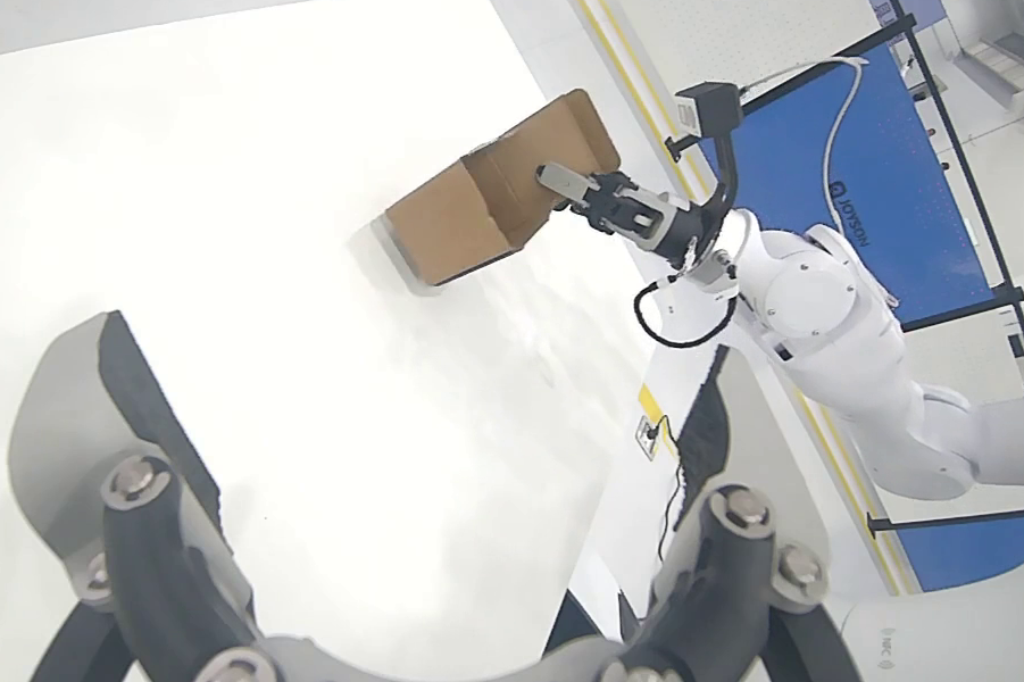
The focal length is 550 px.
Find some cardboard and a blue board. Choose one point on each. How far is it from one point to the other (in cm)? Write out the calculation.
Cardboard: at (484, 205), depth: about 42.2 cm
Blue board: at (889, 188), depth: about 260.2 cm
Gap in the image plane: about 226.0 cm
Depth gap = 260.2 - 42.2 = 218.0 cm
Distance = sqrt(gap in the image plane^2 + depth gap^2) = sqrt(226.0^2 + 218.0^2) = 314.0 cm
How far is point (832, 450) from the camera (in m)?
3.382
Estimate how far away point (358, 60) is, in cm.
52.9
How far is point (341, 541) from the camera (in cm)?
37.0
